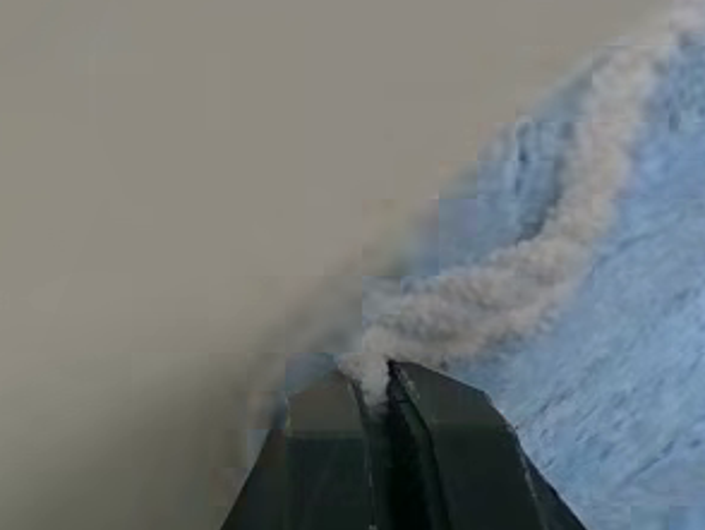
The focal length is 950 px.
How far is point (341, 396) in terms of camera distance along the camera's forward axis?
0.282 ft

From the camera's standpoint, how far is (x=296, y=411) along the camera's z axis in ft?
0.270

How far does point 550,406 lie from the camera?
11.0 centimetres

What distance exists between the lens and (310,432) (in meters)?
0.078

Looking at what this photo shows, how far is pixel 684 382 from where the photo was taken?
0.392 feet

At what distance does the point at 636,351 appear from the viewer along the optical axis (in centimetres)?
11.5
